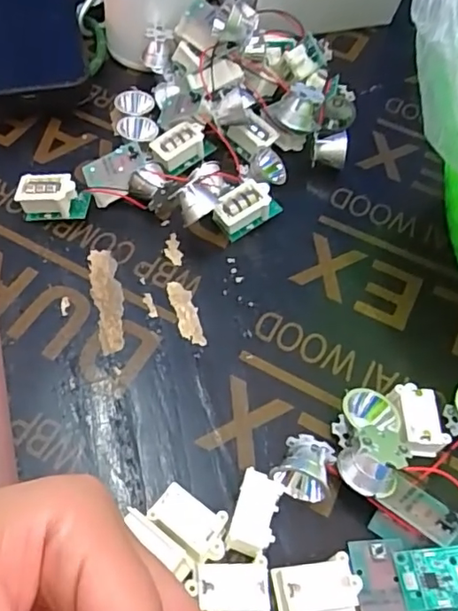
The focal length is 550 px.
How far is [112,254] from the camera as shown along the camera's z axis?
274mm

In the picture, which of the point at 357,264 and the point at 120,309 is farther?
the point at 357,264

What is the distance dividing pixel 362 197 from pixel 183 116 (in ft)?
0.360

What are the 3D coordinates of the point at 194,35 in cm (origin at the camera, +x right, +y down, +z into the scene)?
(-2.1, -15.4, 31.5)

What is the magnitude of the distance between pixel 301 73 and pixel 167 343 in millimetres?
180

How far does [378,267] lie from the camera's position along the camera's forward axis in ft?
0.959

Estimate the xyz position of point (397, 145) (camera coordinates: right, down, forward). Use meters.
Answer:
(0.100, -0.097, 0.348)

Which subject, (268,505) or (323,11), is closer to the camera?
(268,505)

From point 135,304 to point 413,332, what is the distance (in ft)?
0.435

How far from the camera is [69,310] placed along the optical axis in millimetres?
253

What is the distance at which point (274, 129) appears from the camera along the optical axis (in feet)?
1.040

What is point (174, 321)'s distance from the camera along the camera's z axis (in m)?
0.258

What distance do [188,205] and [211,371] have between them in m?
0.081

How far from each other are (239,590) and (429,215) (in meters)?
0.220

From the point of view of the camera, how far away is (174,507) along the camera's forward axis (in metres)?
0.197

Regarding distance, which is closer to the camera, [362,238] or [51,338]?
[51,338]

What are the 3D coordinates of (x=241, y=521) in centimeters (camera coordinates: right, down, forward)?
(0.4, 7.7, 19.6)

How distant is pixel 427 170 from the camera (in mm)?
337

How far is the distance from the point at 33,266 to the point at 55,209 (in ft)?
0.105

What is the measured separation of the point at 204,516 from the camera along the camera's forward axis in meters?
0.197

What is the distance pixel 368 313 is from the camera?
10.80 inches

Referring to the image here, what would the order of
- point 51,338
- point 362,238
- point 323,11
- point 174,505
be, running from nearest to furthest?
point 174,505
point 51,338
point 362,238
point 323,11

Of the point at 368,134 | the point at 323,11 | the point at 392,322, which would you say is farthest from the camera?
the point at 323,11
